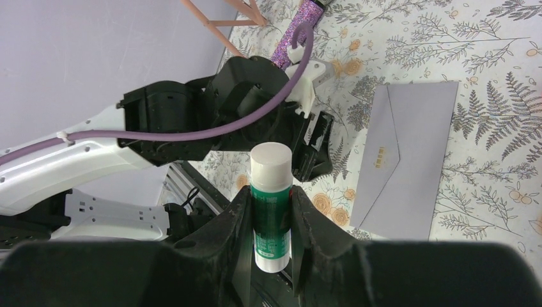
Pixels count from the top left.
farthest of the small white cap at pixel (271, 178) and the purple glitter microphone - The purple glitter microphone.
width across the small white cap at pixel (271, 178) - 0.017 m.
Euclidean the small white cap at pixel (271, 178)–the purple glitter microphone at pixel (309, 14) - 0.482 m.
